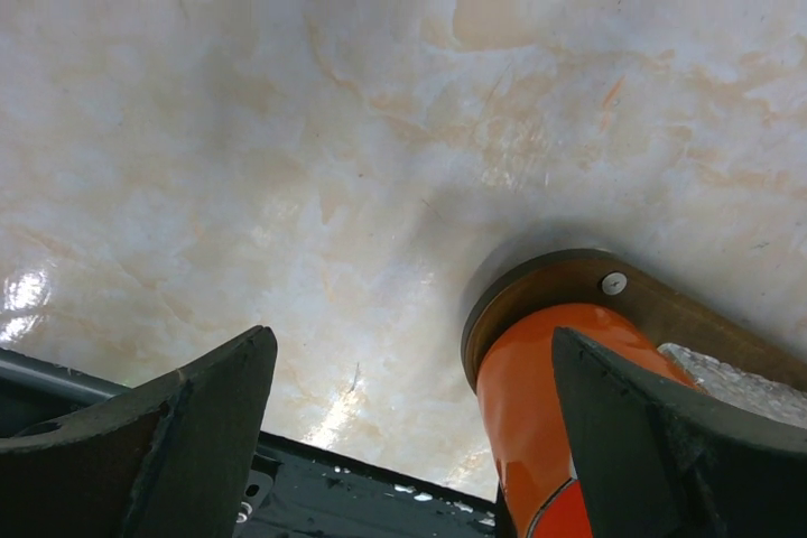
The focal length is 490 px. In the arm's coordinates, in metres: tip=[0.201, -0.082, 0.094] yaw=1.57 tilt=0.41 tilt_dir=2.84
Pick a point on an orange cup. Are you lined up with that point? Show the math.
Orange cup: pixel (525, 392)
Going straight down, the gripper lands at: (386, 225)
Error right in the picture: about 0.050 m
Error up in the picture: about -0.048 m
Picture right, in the arm's axes = (cos(yaw), sin(yaw)) = (cos(1.57), sin(1.57)) = (0.001, 1.000)
Picture up, in the arm's axes = (-sin(yaw), cos(yaw)) = (-1.000, 0.001)
Move = error right * picture right + error up * picture up = 0.050 * (0.001, 1.000) + (-0.048) * (-1.000, 0.001) = (0.048, 0.050) m
Goal = tip + move = (0.201, -0.082) + (0.048, 0.050) = (0.249, -0.032) m
Distance to move = sqrt(0.048^2 + 0.050^2) = 0.069 m
Lined up (within 0.02 m)? 0.069 >= 0.02, so no
